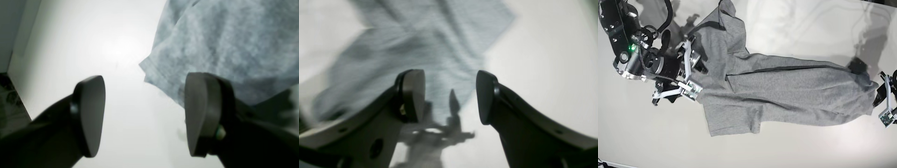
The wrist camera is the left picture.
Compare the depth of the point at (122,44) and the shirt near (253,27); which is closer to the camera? the shirt near (253,27)
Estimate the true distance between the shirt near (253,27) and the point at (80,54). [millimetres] around 364 mm
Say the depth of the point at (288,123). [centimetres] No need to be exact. around 21 cm
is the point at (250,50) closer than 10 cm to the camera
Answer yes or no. no
